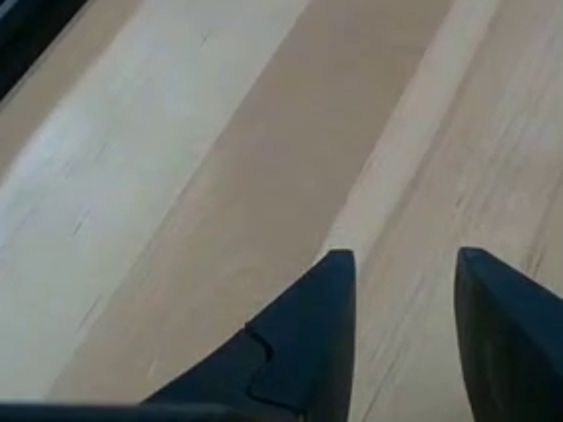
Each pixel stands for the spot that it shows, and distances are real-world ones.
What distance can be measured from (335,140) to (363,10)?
0.051 meters

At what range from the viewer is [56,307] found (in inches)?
6.98

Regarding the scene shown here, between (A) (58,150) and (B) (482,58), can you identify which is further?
(A) (58,150)

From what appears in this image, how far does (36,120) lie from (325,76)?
10.4cm

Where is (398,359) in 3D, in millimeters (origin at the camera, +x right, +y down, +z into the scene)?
(25, 31, 134)

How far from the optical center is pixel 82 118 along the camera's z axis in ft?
0.714

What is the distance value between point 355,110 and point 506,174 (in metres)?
0.047

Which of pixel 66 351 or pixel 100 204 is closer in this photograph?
pixel 66 351

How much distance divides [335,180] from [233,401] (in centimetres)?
10.9

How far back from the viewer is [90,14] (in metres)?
0.251

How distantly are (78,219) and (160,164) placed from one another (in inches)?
1.11

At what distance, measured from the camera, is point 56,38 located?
0.250 metres

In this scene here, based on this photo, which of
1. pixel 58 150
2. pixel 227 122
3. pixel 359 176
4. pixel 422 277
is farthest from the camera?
pixel 58 150

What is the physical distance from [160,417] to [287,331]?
1.58 inches

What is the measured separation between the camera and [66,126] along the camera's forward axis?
21.8cm

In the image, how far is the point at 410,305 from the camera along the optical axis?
14.0cm

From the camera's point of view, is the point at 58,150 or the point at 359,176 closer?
the point at 359,176

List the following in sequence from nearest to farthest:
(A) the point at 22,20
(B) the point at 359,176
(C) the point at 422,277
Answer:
1. (C) the point at 422,277
2. (B) the point at 359,176
3. (A) the point at 22,20

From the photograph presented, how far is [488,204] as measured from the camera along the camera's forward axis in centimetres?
14.5

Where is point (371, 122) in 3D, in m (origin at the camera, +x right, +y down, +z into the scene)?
(0.024, -0.024, 0.172)

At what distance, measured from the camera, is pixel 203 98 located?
0.660 feet

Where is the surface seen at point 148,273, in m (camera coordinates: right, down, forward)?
(-0.034, 0.016, 0.172)

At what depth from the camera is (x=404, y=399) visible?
0.130 meters
